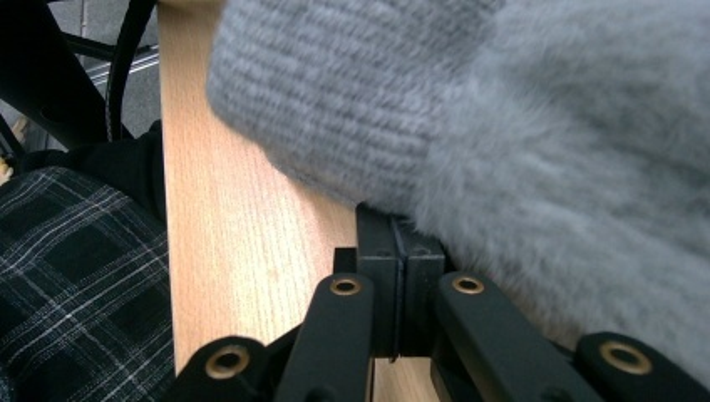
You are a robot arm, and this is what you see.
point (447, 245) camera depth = 3.3 in
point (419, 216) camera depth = 3.4 in
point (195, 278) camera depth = 5.0 in
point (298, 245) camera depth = 5.0 in
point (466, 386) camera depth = 2.5 in
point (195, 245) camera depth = 5.2 in
